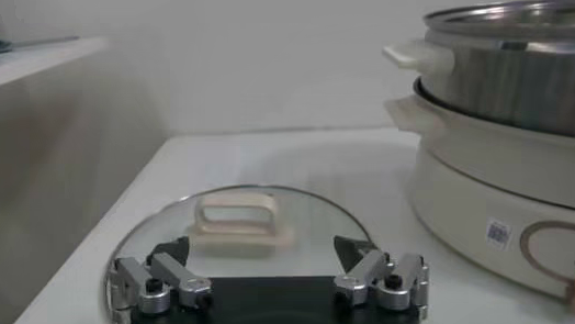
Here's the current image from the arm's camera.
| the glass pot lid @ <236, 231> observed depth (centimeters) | 37 |
